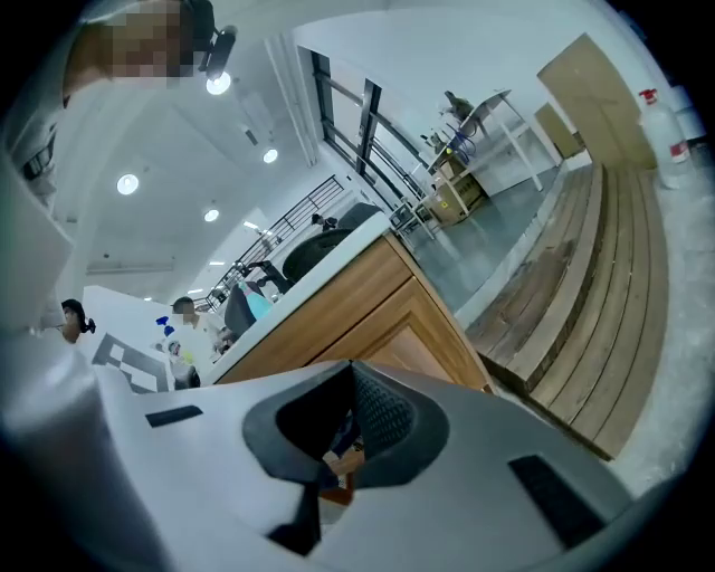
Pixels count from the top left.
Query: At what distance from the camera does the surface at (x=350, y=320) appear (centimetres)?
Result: 23.8 centimetres.
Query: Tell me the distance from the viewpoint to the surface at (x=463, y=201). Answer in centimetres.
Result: About 169.6 centimetres.
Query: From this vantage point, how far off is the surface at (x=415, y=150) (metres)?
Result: Somewhere near 2.603 metres.
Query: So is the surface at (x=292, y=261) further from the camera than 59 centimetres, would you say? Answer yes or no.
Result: yes
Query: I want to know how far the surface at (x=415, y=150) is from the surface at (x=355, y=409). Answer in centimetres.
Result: They're about 373.9 centimetres apart.
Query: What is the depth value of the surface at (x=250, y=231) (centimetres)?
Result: Roughly 523.6 centimetres from the viewpoint.
